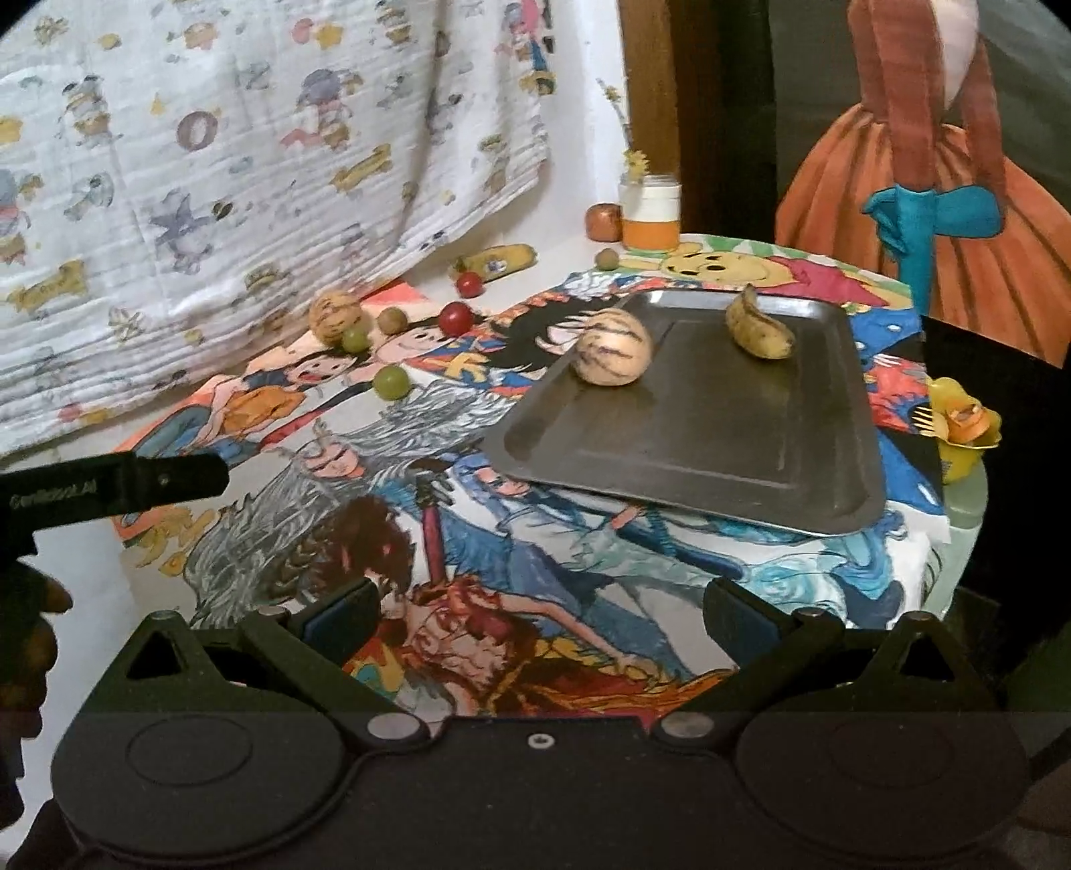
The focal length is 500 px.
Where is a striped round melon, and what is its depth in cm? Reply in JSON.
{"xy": [613, 349], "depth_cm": 29.8}
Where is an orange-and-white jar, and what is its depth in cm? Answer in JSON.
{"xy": [650, 221], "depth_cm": 59.2}
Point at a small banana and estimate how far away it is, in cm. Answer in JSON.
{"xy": [760, 328], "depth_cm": 31.9}
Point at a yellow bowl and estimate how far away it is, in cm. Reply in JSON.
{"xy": [964, 422], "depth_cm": 50.9}
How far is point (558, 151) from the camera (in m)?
0.626
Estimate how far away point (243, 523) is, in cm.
22.8
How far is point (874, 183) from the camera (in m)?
0.590
